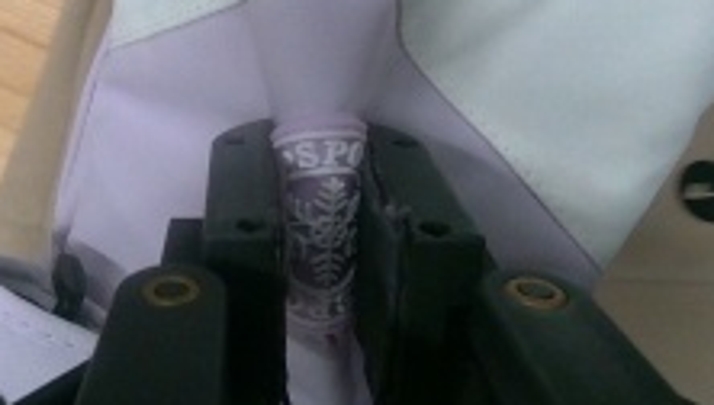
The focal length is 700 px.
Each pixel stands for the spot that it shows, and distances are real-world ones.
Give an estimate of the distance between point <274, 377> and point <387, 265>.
approximately 1.8 centimetres
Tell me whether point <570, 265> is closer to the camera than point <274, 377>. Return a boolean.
false
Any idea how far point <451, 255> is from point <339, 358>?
approximately 3.1 centimetres
